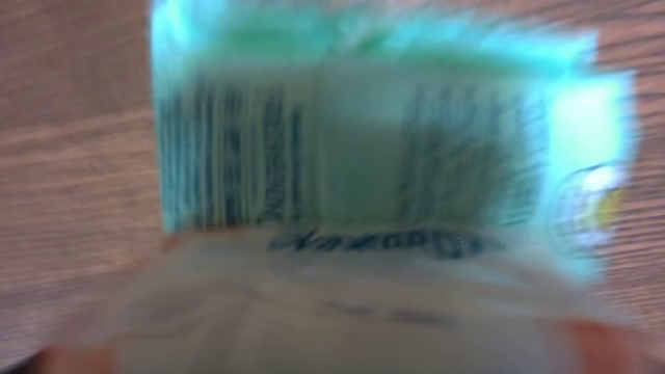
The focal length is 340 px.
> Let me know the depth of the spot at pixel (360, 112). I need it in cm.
The camera is separated from the spot at pixel (360, 112) by 15.0 centimetres.
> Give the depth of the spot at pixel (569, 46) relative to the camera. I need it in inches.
Relative to the camera, the spot at pixel (569, 46) sits at a depth of 5.8 inches.
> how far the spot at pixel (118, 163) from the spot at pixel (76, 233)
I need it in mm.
The spot at pixel (118, 163) and the spot at pixel (76, 233) sit about 42 millimetres from each other.
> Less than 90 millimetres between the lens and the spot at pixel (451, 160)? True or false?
False
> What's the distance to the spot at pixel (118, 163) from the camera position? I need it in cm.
The spot at pixel (118, 163) lies at roughly 15.7 centimetres from the camera.
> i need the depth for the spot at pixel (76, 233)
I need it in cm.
Looking through the camera, the spot at pixel (76, 233) is about 16.3 centimetres away.
